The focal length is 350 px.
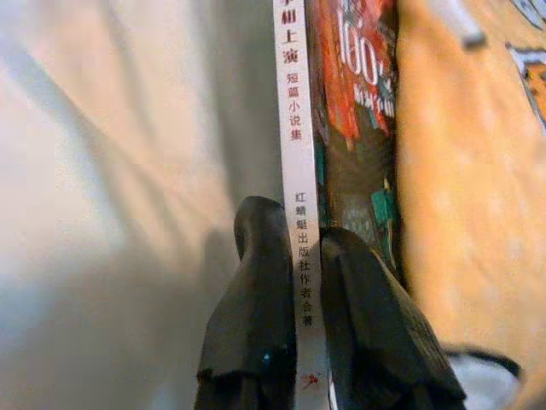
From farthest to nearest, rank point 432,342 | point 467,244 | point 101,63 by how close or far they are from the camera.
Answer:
point 467,244 → point 101,63 → point 432,342

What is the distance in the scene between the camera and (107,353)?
0.315 feet

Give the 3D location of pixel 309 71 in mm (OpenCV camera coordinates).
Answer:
(9, -35, 90)

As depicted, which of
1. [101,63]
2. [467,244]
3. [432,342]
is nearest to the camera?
[432,342]

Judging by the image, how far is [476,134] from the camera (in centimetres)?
17.6

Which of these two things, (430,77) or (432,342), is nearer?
(432,342)

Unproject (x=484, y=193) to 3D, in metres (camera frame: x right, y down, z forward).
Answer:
(0.101, -0.006, 0.167)

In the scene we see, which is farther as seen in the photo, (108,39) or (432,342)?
(108,39)

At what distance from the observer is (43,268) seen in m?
0.09

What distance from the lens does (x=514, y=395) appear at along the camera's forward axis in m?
0.17

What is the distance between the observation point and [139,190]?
0.11 meters

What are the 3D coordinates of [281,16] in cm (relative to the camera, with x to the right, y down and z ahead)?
(0.2, -4.9, 9.0)

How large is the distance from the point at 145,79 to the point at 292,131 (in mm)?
68

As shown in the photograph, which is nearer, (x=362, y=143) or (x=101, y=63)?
(x=101, y=63)

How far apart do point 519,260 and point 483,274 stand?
0.03 m

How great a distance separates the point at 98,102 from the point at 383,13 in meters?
0.15

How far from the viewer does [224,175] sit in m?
0.13

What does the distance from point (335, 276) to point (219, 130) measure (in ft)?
0.27

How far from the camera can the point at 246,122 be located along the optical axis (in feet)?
0.47

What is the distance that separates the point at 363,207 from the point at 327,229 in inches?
2.58

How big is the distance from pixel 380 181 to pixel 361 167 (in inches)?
0.63

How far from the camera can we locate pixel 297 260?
0.09 metres

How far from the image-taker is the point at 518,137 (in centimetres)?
19.1
